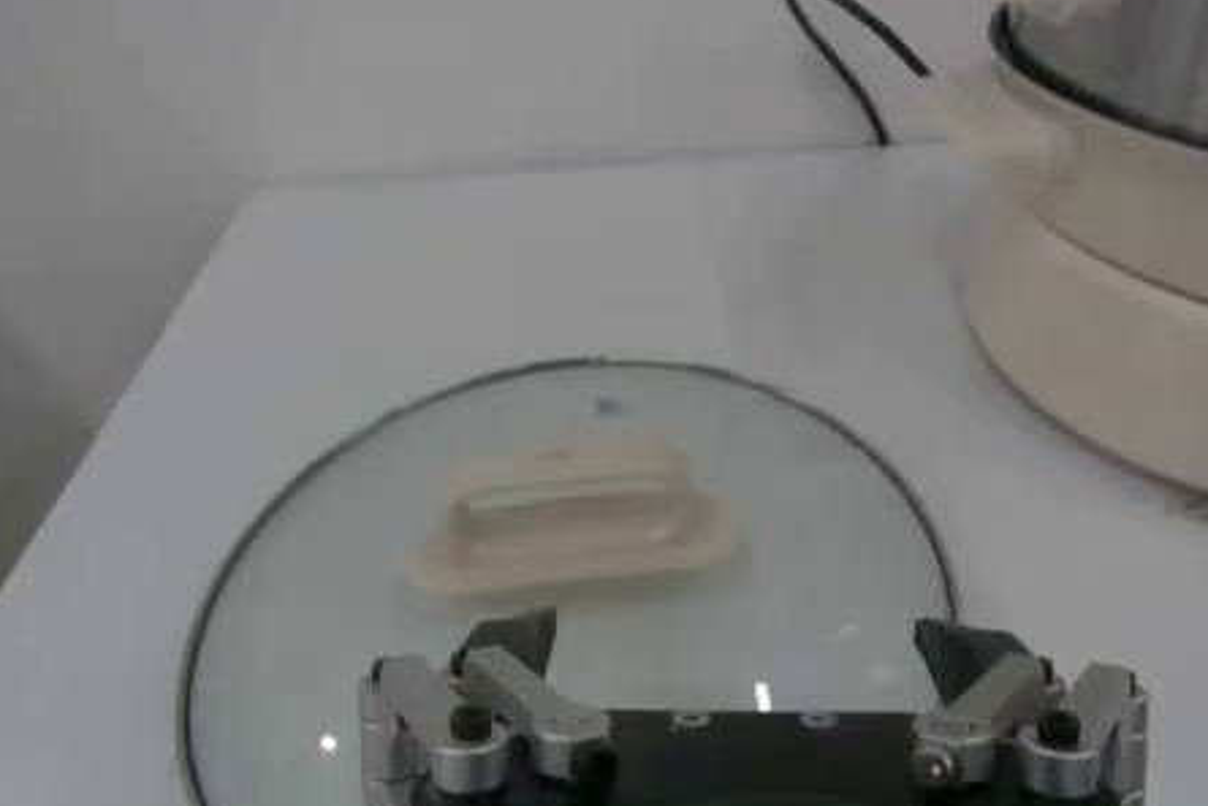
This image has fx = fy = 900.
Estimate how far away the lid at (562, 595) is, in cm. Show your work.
Actual span ≈ 27.9 cm
Opposite edges: (181, 738), (890, 472)
Span in pixels = √((890 - 181)² + (738 - 472)²) = 757 px
Distance = focal length · actual span / span in pixels = 900 · 27.9 / 757 = 33.2 cm
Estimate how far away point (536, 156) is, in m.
0.62
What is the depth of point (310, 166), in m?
0.60
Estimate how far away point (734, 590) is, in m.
0.34
